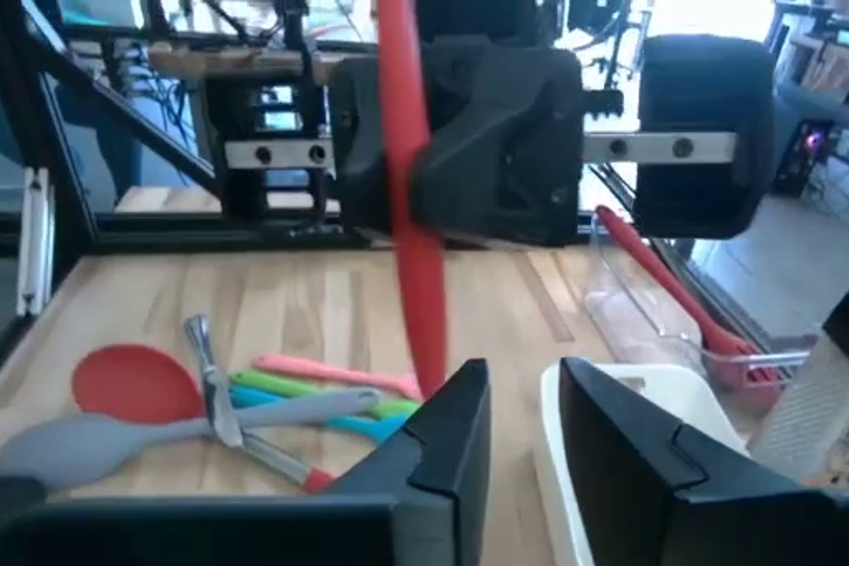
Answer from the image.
- distance, fingertips to the white dish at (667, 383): 37.0cm
- the red utensil at (767, 379) horizontal side vs hand: right
- gripper approach distance the red utensil at (767, 379): 30.6cm
